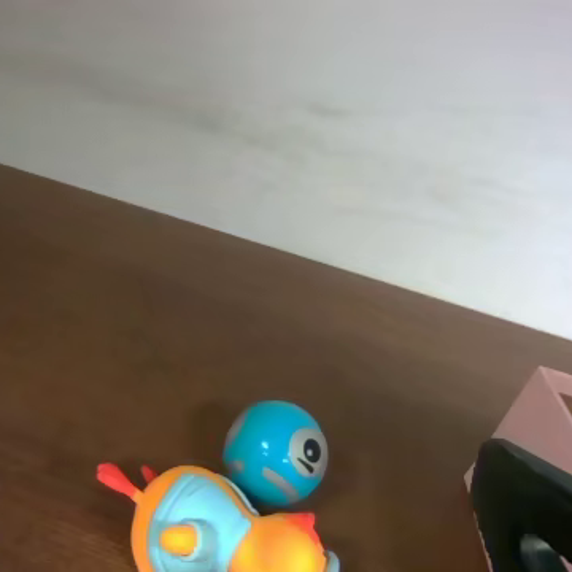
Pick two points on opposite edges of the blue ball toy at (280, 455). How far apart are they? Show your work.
Actual size ≈ 5.5 cm
Edges: (240, 415), (314, 490)
Size in pixels = √((314 − 240)² + (490 − 415)²) = 105 px
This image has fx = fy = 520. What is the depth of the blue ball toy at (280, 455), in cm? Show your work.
Distance = focal length × actual size ÷ size in pixels = 520 × 5.5 ÷ 105 = 27.2 cm
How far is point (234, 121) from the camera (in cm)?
58.3
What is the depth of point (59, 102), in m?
0.619
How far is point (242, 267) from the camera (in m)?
0.562
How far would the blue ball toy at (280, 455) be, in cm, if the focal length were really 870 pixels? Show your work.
Distance = focal length × actual size ÷ size in pixels = 870 × 5.5 ÷ 105 = 45.6 cm
